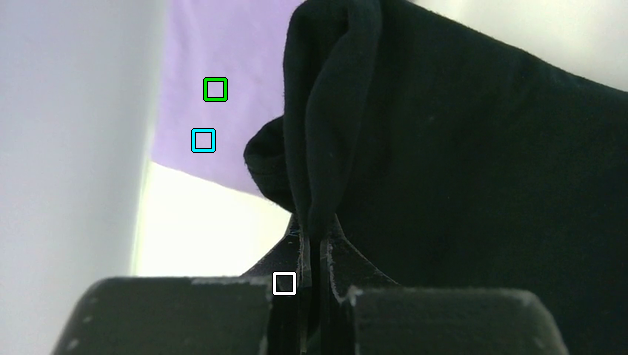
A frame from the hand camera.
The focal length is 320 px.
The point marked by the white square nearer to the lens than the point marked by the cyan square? Yep
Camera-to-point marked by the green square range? About 297 mm
